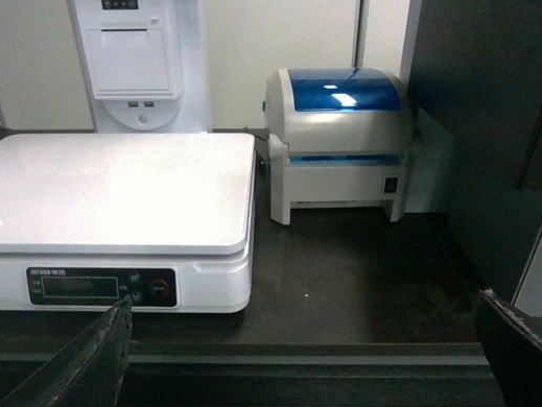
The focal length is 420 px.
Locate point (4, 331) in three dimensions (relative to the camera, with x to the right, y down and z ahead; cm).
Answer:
(-24.2, 11.7, 37.1)

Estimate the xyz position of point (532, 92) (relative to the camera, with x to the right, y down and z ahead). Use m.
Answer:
(0.161, -0.068, 0.266)

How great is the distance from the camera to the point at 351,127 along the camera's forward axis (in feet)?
1.609

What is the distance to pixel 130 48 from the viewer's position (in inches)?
22.86

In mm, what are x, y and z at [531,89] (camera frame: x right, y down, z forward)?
(161, -71, 268)

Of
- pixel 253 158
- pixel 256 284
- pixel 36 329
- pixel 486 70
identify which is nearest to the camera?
pixel 486 70

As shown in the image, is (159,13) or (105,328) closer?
(105,328)

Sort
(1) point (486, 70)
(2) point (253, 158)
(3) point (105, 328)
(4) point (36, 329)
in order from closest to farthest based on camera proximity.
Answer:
(3) point (105, 328), (1) point (486, 70), (4) point (36, 329), (2) point (253, 158)

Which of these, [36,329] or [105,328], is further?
[36,329]

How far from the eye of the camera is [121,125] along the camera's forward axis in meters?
0.667

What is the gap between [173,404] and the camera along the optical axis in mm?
396

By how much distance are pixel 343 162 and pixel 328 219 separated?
8.9 centimetres

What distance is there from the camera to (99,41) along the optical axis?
22.65 inches

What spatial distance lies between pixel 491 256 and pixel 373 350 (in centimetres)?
16.5

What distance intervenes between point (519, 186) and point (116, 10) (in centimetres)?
52.2

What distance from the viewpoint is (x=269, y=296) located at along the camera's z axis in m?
0.425

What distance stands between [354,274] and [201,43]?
0.408 m

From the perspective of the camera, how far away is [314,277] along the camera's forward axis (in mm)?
455

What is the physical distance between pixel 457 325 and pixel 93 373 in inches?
15.21

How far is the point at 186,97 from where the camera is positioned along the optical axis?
64.8 centimetres

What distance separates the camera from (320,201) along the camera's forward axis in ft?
1.779

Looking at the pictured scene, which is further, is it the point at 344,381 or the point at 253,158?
the point at 253,158

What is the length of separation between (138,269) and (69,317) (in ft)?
0.316
